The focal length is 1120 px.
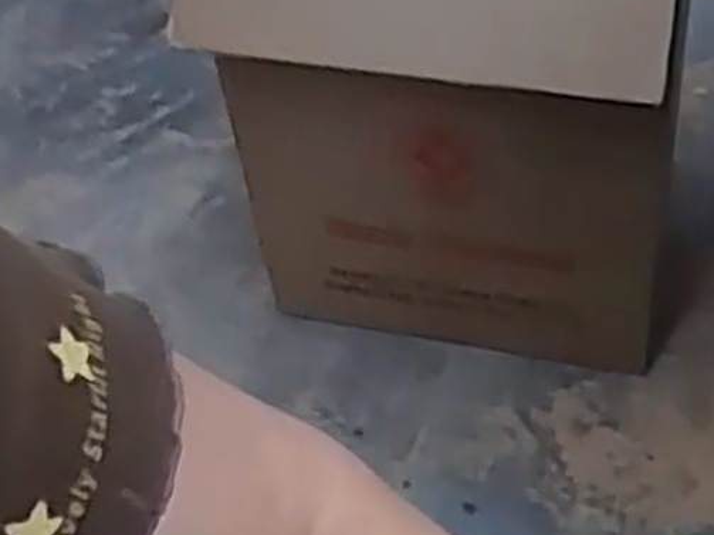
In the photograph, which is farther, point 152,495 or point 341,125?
point 341,125

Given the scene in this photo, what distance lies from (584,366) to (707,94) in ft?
1.98

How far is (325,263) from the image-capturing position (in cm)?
136.3

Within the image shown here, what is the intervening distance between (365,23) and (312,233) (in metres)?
0.39

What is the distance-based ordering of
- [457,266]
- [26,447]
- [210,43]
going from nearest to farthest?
[26,447], [210,43], [457,266]

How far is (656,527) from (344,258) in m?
0.46

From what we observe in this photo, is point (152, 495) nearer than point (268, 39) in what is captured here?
Yes

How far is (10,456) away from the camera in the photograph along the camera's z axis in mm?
239

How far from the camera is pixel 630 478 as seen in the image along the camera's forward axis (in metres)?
1.24

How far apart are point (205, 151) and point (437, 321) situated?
51.7cm

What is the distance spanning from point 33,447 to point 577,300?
1.05m

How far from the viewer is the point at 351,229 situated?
50.93 inches

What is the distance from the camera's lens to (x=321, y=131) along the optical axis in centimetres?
114.7

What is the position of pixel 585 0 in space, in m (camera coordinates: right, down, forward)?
(0.188, -0.220, 0.902)

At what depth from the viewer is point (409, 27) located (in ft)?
3.17

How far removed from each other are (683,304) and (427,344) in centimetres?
35.5

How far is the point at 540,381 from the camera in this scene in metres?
1.33

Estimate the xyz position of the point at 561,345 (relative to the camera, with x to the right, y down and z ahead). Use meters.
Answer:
(0.241, 0.093, 1.323)

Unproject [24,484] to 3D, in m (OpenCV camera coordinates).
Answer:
(-0.067, 0.044, 0.243)

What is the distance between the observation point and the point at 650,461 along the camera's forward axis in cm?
124.9

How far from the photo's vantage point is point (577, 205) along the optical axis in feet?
3.63

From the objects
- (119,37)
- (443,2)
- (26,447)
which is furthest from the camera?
(119,37)

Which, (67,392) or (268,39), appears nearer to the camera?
(67,392)
